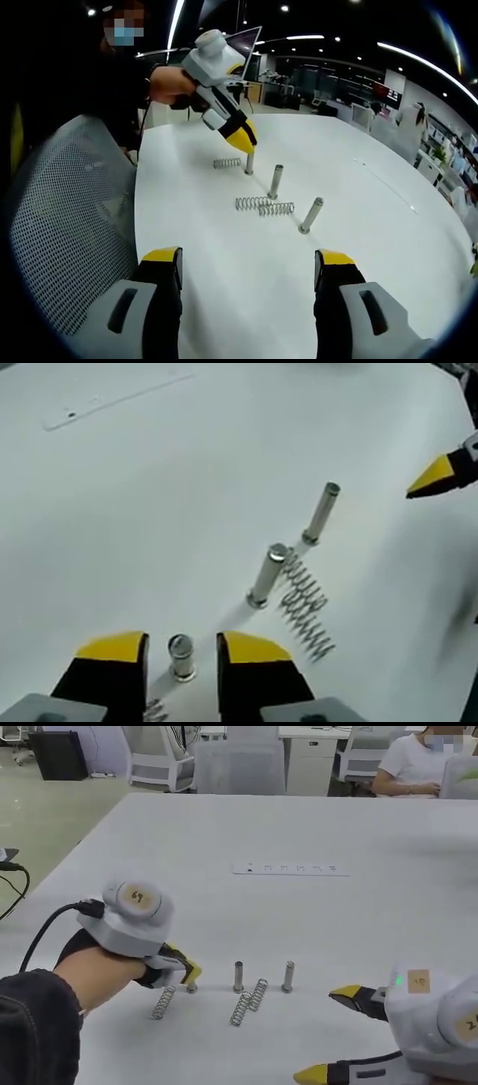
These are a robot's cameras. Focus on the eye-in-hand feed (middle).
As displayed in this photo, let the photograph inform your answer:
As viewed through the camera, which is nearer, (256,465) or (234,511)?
(234,511)

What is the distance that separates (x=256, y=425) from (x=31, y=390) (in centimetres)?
47.2

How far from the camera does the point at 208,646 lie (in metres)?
0.18

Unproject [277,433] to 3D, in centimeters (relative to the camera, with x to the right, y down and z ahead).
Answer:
(5.3, -13.8, 34.7)

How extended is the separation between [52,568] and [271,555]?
0.17 m

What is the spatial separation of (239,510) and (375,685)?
187mm

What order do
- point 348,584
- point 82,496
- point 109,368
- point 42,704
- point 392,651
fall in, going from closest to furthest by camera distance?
1. point 42,704
2. point 392,651
3. point 348,584
4. point 82,496
5. point 109,368

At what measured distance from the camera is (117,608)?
184 millimetres

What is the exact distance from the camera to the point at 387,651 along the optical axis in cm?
18.5

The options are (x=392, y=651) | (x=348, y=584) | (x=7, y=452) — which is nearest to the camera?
(x=392, y=651)

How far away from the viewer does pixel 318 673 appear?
0.17 m

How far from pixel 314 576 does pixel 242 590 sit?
0.06m

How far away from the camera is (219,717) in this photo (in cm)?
15.0

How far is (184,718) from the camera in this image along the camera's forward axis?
14.7cm

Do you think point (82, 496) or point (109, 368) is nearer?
point (82, 496)

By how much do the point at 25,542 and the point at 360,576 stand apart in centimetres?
29.3

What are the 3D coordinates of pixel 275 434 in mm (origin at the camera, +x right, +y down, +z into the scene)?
(50, -135, 343)

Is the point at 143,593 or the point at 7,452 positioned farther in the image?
the point at 7,452

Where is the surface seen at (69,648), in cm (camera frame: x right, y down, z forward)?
(-11.0, 7.7, 15.8)

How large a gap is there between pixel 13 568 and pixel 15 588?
2.1cm

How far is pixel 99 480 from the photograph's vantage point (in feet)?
0.85

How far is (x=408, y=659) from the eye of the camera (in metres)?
0.18

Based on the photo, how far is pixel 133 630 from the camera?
17.7 cm
